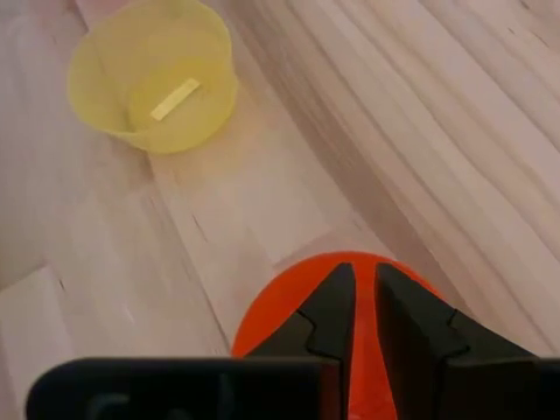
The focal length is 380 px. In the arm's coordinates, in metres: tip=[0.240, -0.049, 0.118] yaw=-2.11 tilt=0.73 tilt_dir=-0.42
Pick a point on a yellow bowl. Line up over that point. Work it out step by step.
Yellow bowl: at (155, 76)
Going straight down, the gripper lands at: (372, 319)
Offset right in the picture ~ -0.175 m
Offset up in the picture ~ 0.195 m
Picture right, in the arm's axes = (cos(yaw), sin(yaw)) = (cos(-2.11), sin(-2.11)) = (-0.513, -0.858)
Picture up, in the arm's axes = (-sin(yaw), cos(yaw)) = (0.858, -0.513)
Move = offset right * picture right + offset up * picture up = -0.175 * (-0.513, -0.858) + 0.195 * (0.858, -0.513) = (0.257, 0.050) m
New position = tip + move = (0.240, -0.049) + (0.257, 0.050) = (0.497, 0.001) m
Length of the move = sqrt(0.257**2 + 0.050**2) = 0.262 m
Lined up to begin with (within 0.02 m)? 0.262 >= 0.02, so no
